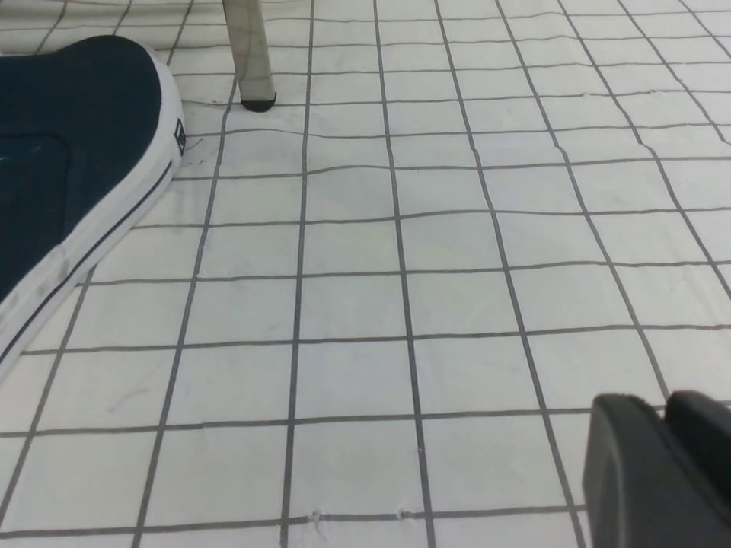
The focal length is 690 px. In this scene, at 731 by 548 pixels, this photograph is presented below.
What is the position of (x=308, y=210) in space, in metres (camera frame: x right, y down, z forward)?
(-0.028, -0.031, 0.341)

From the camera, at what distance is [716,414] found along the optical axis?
10.7 cm

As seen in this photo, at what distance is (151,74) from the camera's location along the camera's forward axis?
14.33 inches

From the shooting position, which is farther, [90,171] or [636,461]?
[90,171]

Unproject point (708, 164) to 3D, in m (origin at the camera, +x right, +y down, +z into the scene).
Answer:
(0.179, -0.058, 0.364)

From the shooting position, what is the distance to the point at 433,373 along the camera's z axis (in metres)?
0.266

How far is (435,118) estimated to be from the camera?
402mm

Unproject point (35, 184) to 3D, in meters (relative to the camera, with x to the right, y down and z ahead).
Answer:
(-0.133, -0.036, 0.279)

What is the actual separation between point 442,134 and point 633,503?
32.4 centimetres

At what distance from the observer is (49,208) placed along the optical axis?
28.2 cm

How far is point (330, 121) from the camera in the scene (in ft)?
1.319

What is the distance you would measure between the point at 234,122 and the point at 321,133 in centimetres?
5.2

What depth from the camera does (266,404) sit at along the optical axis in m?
0.256

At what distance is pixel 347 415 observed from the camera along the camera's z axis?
0.252 m

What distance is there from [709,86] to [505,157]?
15.1 centimetres

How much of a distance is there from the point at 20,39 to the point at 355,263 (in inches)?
13.13

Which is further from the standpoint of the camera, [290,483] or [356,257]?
[356,257]

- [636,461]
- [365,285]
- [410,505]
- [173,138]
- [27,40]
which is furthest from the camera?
[27,40]

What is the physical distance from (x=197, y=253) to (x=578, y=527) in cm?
19.7

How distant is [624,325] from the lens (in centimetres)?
28.3

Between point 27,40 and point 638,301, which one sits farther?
point 27,40

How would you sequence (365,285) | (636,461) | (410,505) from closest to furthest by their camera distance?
(636,461) → (410,505) → (365,285)
